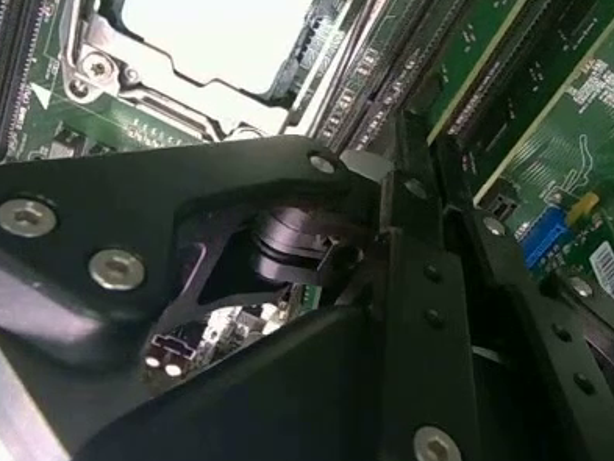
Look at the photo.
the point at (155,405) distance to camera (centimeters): 6.9
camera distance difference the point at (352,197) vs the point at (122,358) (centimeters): 4.8
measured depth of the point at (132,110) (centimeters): 18.7
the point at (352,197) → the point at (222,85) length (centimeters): 6.6
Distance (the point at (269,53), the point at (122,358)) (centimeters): 10.7
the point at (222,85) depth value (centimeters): 17.0
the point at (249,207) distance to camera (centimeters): 10.3
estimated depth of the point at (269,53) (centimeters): 16.2
